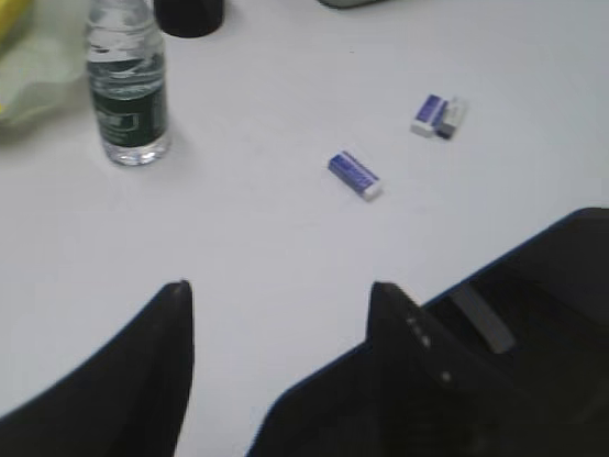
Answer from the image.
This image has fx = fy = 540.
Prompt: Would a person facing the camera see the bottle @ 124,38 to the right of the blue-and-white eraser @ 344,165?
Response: Yes.

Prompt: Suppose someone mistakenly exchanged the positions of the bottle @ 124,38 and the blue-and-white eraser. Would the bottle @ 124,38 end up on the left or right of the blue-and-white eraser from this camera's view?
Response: Right.

